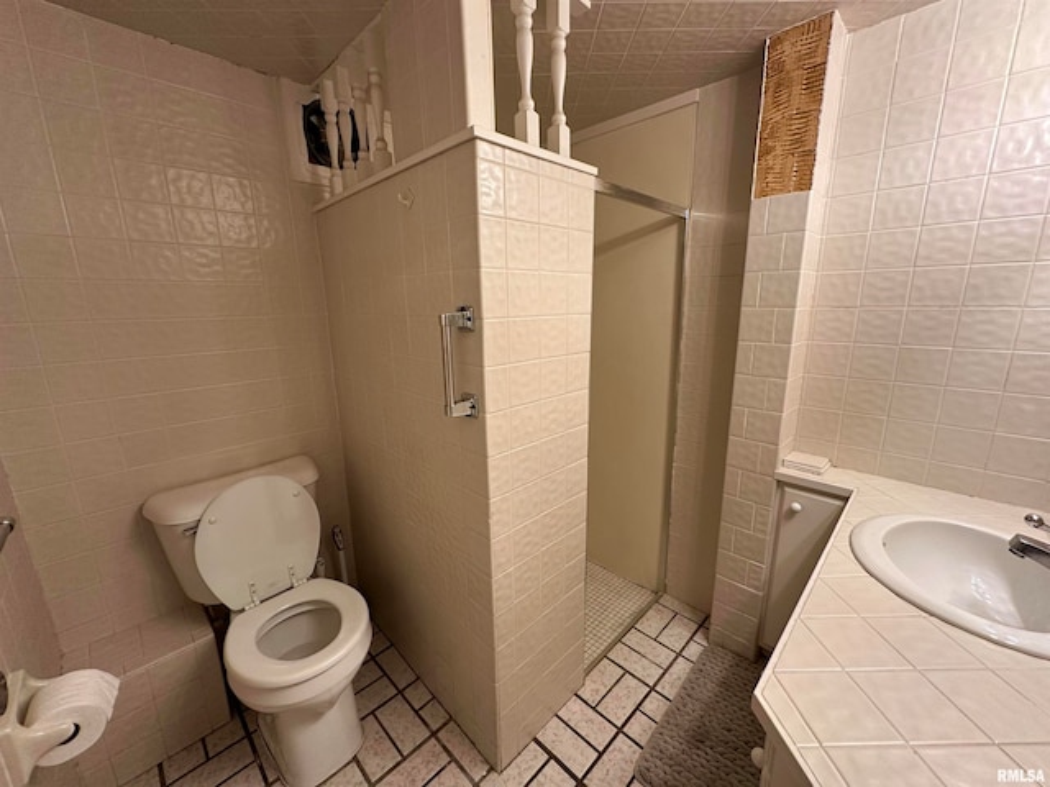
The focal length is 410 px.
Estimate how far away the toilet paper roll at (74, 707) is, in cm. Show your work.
Endpoints: (72, 671), (71, 760)
Real size ≈ 14.9 cm
Apparent size = √((72 - 71)² + (760 - 671)²) = 89 px
Distance from the camera = focal length × real size / apparent size = 410 × 14.9 / 89 = 68.6 cm
